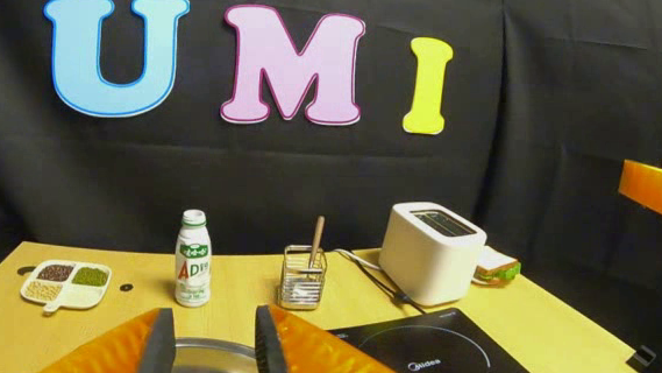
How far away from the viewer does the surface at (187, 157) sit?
823 mm
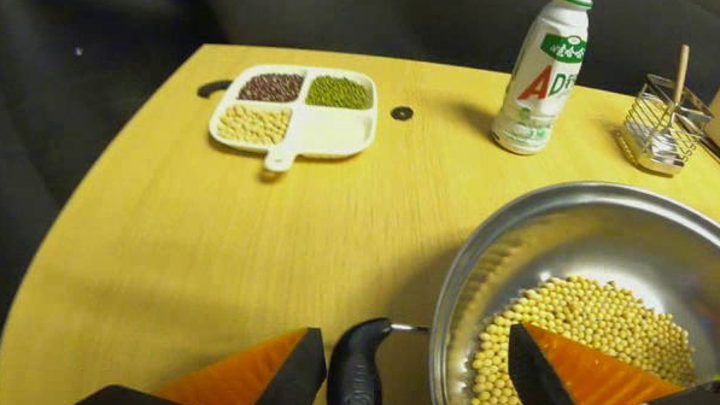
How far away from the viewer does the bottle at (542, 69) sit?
308 mm
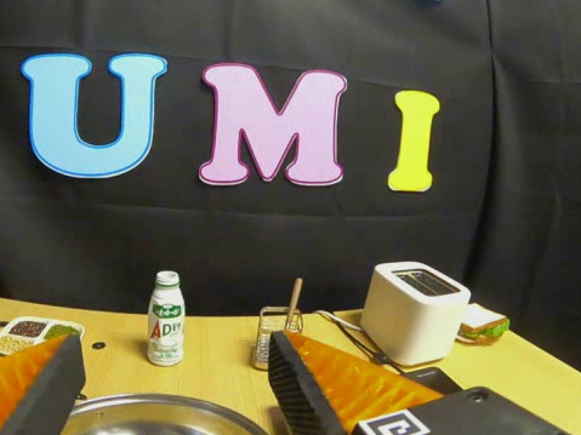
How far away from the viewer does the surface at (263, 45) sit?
861 mm
